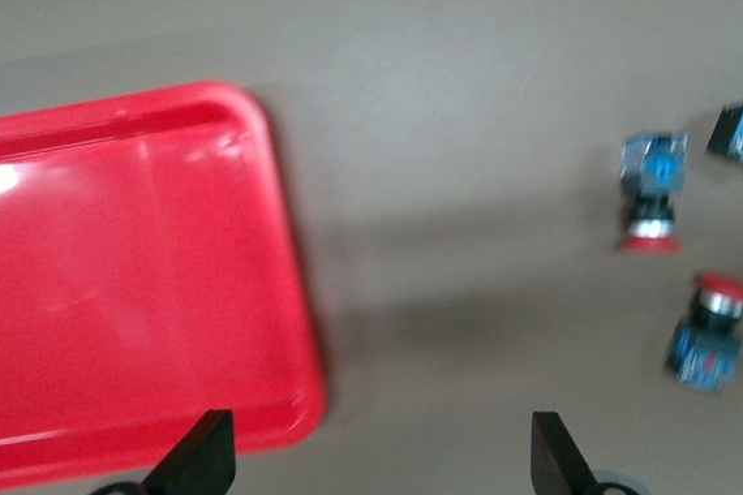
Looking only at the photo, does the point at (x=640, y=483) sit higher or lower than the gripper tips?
The point at (x=640, y=483) is lower in the photo.
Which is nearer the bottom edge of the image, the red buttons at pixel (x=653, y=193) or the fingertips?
The fingertips are nearer the bottom of the image than the red buttons at pixel (x=653, y=193).
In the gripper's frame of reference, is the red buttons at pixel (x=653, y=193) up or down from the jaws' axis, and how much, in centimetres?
Go 7.2 cm up.
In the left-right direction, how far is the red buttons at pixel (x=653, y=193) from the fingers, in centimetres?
Best guess: 16.9 cm right.
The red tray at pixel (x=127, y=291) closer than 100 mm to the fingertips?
No
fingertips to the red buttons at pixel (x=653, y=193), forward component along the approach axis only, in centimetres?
17.9 cm along the approach axis.
